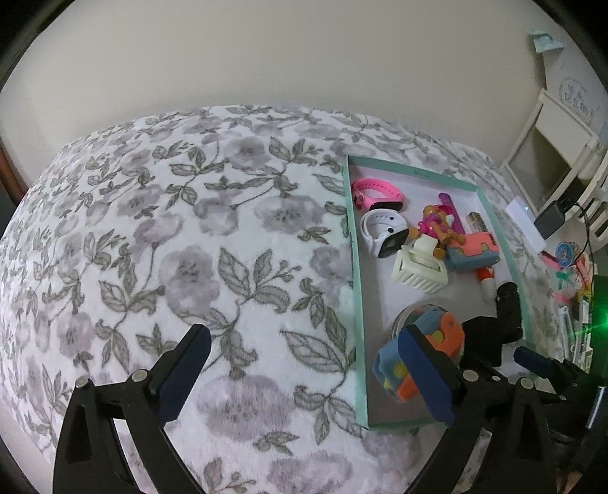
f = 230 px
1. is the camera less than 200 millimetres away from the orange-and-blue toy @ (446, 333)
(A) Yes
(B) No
A
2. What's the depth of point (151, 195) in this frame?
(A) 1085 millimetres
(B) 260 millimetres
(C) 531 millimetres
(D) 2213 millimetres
B
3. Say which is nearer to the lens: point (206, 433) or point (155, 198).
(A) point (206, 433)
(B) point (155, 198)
A
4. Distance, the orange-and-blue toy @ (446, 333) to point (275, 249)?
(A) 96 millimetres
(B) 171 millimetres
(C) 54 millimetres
B
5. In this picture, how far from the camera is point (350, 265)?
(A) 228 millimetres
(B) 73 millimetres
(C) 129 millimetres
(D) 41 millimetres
A
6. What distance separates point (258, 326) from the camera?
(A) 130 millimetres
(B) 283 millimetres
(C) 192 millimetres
C
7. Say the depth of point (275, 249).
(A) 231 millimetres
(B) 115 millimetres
A
